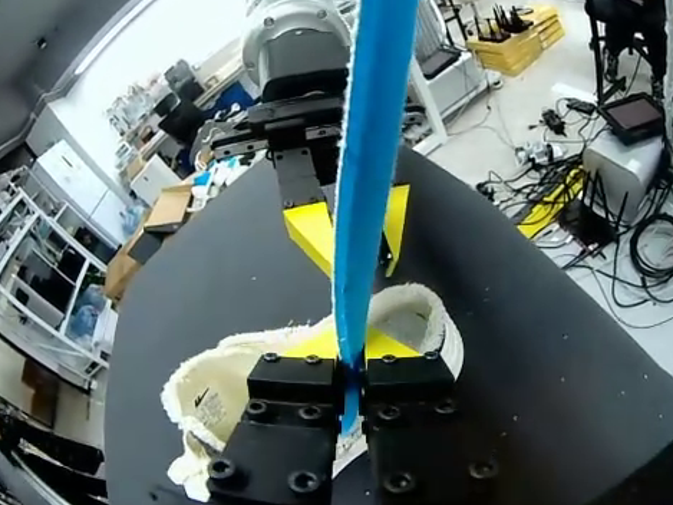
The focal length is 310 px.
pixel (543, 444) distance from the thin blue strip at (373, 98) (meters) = 0.200
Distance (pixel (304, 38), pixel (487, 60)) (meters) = 2.027
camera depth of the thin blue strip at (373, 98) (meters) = 0.046
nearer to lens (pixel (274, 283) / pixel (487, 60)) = pixel (274, 283)
